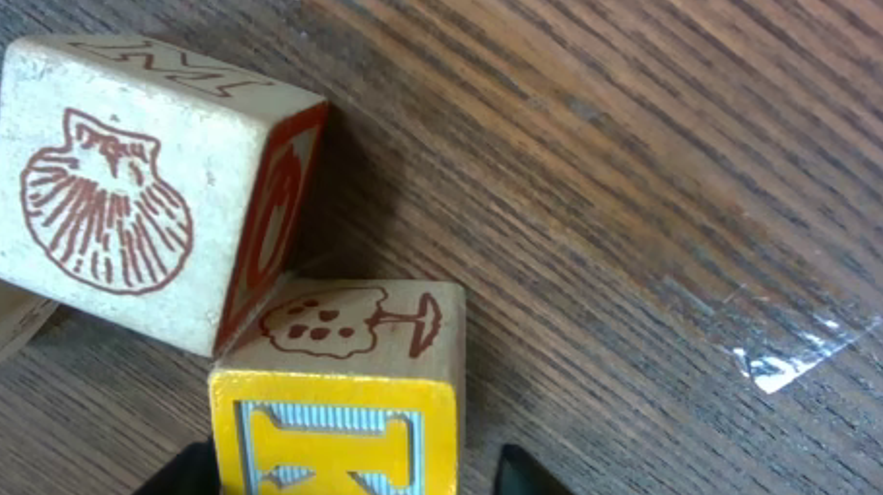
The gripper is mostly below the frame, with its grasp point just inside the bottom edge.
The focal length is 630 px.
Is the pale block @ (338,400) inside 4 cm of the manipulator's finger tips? yes
